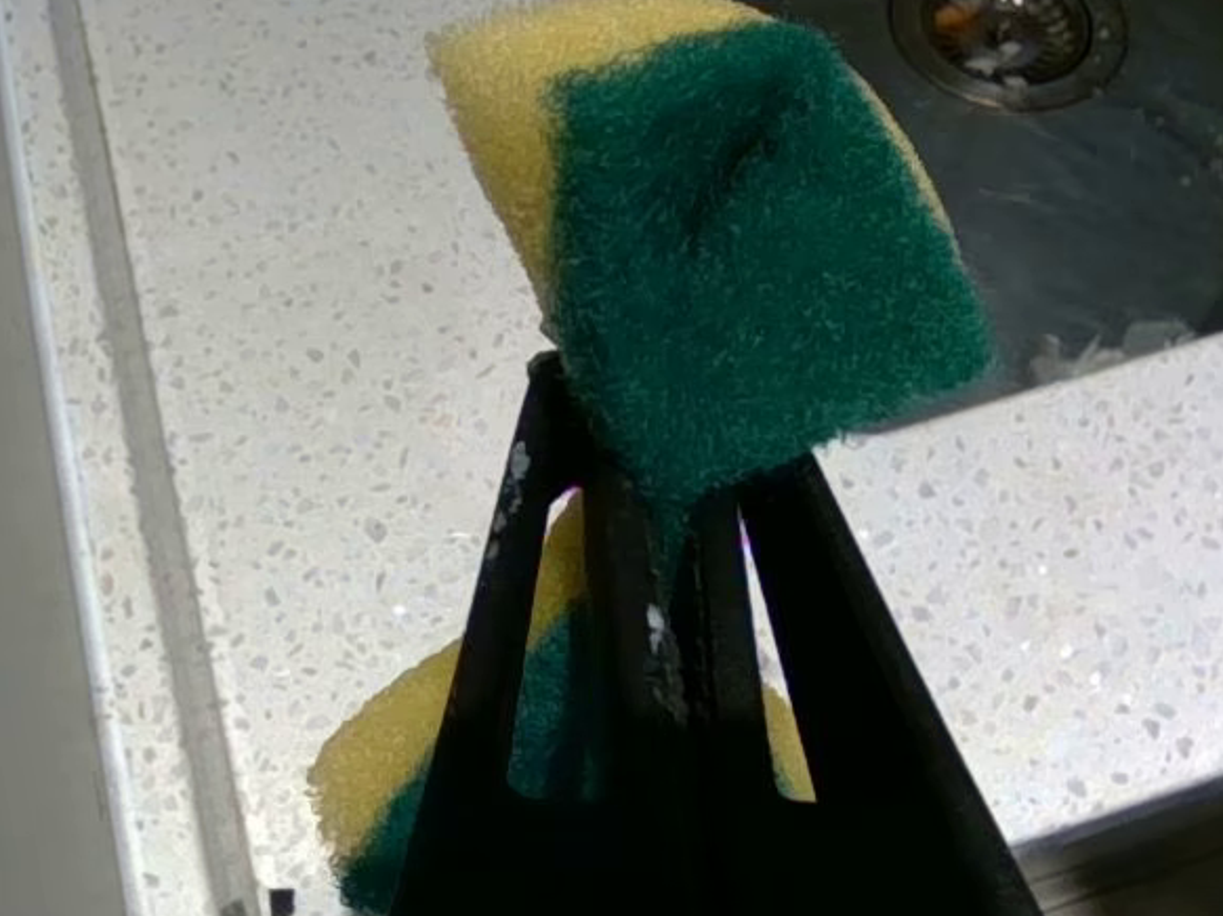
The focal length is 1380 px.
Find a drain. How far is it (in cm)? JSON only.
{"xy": [1005, 11], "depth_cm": 69.6}
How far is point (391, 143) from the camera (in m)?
0.389
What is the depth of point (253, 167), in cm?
38.6
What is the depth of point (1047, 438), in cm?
32.9
